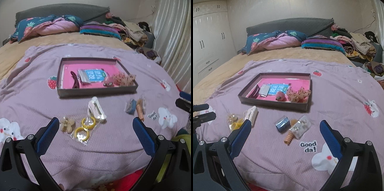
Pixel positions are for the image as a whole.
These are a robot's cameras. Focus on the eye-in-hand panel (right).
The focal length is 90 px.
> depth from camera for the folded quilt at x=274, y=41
The camera is 119.7 cm from the folded quilt at x=274, y=41.
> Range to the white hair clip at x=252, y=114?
I'd say 29.8 cm.
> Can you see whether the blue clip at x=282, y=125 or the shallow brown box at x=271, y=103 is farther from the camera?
It's the shallow brown box.
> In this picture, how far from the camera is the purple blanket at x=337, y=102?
31.0 cm from the camera.
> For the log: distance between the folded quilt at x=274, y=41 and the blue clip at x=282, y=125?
133.6 cm or so.
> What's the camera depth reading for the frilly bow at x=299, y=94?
Its depth is about 33.1 cm.
